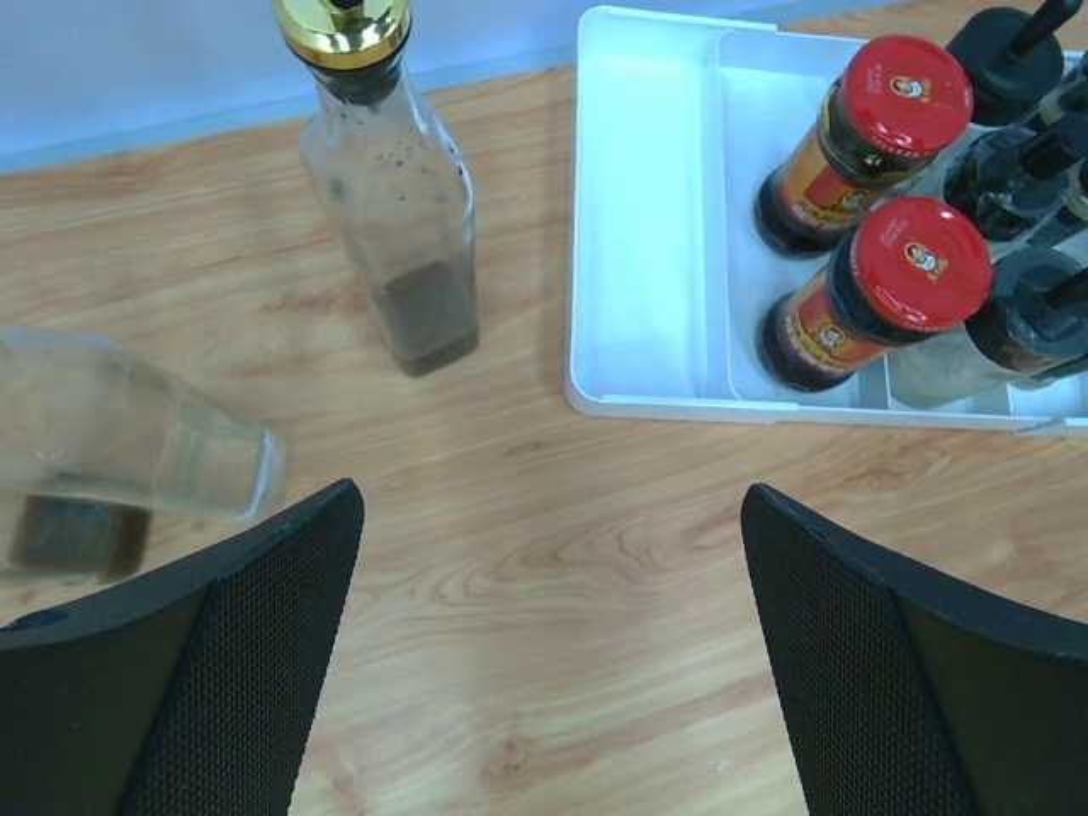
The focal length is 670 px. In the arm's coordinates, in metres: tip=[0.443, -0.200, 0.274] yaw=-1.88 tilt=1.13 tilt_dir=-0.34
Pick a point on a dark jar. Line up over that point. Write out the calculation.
Dark jar: pixel (908, 276)
Spot straight below the gripper: (520, 562)
Gap right in the image ~ 0.173 m
Gap up in the image ~ 0.123 m
Image right, in the arm's axes = (cos(yaw), sin(yaw)) = (cos(-1.88), sin(-1.88)) = (-0.304, -0.953)
Image up, in the arm's axes = (-sin(yaw), cos(yaw)) = (0.953, -0.304)
Move = gap right * image right + gap up * image up = 0.173 * (-0.304, -0.953) + 0.123 * (0.953, -0.304) = (0.065, -0.202) m
New position = tip + move = (0.443, -0.200) + (0.065, -0.202) = (0.508, -0.402) m
Distance to move = sqrt(0.065**2 + (-0.202)**2) = 0.212 m
Lined up before moving (within 0.02 m)? 0.212 >= 0.02, so no
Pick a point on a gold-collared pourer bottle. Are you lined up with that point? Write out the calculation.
Gold-collared pourer bottle: pixel (386, 170)
Spot straight below the gripper: (520, 562)
Gap right in the image ~ -0.052 m
Gap up in the image ~ 0.116 m
Image right, in the arm's axes = (cos(yaw), sin(yaw)) = (cos(-1.88), sin(-1.88)) = (-0.304, -0.953)
Image up, in the arm's axes = (-sin(yaw), cos(yaw)) = (0.953, -0.304)
Move = gap right * image right + gap up * image up = -0.052 * (-0.304, -0.953) + 0.116 * (0.953, -0.304) = (0.126, 0.014) m
New position = tip + move = (0.443, -0.200) + (0.126, 0.014) = (0.569, -0.186) m
Distance to move = sqrt(0.126**2 + 0.014**2) = 0.127 m
Lined up (within 0.02 m)? 0.127 >= 0.02, so no
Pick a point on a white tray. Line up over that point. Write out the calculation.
White tray: pixel (692, 102)
Spot straight below the gripper: (520, 562)
Gap right in the image ~ 0.117 m
Gap up in the image ~ 0.322 m
Image right, in the arm's axes = (cos(yaw), sin(yaw)) = (cos(-1.88), sin(-1.88)) = (-0.304, -0.953)
Image up, in the arm's axes = (-sin(yaw), cos(yaw)) = (0.953, -0.304)
Move = gap right * image right + gap up * image up = 0.117 * (-0.304, -0.953) + 0.322 * (0.953, -0.304) = (0.271, -0.209) m
New position = tip + move = (0.443, -0.200) + (0.271, -0.209) = (0.714, -0.409) m
Distance to move = sqrt(0.271**2 + (-0.209)**2) = 0.342 m
Lined up before moving (within 0.02 m)? 0.342 >= 0.02, so no
